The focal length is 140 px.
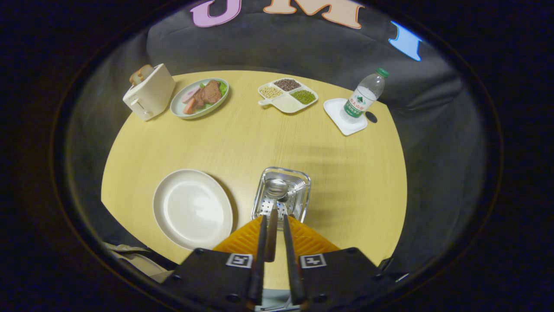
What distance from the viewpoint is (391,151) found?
0.364 metres

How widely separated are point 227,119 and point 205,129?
67 millimetres

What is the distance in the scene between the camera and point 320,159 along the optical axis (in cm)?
33.3

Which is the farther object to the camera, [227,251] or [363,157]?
[363,157]

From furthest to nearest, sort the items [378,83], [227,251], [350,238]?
1. [350,238]
2. [378,83]
3. [227,251]

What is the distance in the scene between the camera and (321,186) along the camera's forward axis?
0.310 metres

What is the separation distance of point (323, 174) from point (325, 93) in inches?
12.84

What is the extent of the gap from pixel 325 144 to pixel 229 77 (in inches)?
17.95

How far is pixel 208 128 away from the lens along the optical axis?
13.32 inches

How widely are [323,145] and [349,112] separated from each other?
131 millimetres

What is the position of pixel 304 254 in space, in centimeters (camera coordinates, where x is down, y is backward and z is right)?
(7.0, -7.3, 1.6)

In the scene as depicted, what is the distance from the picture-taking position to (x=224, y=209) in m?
0.260

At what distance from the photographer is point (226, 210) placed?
257 millimetres

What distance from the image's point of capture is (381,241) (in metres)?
0.262

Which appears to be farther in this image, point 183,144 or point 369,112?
point 369,112

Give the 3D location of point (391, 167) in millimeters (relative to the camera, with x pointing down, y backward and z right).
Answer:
(20, -345, 350)

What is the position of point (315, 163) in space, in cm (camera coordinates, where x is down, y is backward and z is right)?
(0.5, -32.8, 8.3)

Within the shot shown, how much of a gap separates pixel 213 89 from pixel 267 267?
0.579 metres

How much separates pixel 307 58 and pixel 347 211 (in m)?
0.623

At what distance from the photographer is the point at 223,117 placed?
0.355 m

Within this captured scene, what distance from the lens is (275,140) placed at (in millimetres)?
341

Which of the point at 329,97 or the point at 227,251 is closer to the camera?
the point at 227,251

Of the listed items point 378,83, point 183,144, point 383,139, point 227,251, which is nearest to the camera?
point 227,251
